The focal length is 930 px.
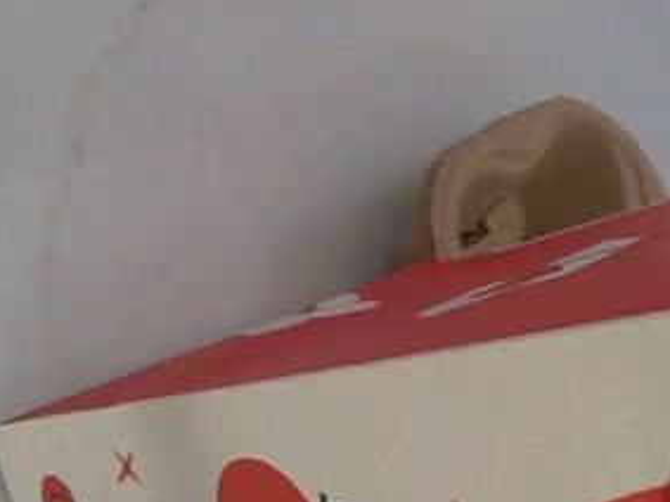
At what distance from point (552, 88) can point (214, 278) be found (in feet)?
0.575

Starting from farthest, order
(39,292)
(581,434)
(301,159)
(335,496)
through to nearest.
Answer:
(301,159), (39,292), (335,496), (581,434)

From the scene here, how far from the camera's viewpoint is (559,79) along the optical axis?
379 mm

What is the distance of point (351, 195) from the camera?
1.012 feet

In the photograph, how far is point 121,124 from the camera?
0.270 metres

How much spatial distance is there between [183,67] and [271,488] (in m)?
0.166

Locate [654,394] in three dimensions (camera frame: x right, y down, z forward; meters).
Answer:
(0.033, 0.015, 0.094)

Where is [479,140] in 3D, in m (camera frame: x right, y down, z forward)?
(0.043, -0.032, 0.273)

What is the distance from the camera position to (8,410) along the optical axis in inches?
9.31

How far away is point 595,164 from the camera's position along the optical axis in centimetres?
30.7

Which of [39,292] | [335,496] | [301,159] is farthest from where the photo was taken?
[301,159]

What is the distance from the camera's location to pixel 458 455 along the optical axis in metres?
0.118

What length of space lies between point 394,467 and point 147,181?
6.38 inches

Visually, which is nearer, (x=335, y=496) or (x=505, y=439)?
(x=505, y=439)

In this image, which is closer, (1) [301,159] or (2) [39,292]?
(2) [39,292]

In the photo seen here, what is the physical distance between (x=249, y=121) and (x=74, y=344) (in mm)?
89

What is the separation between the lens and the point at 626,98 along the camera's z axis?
400 mm

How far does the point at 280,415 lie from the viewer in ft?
0.479

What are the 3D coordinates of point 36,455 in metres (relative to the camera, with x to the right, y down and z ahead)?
(-0.068, 0.047, 0.215)

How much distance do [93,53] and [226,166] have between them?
50 millimetres

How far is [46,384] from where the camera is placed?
0.796 feet

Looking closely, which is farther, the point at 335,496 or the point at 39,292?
the point at 39,292
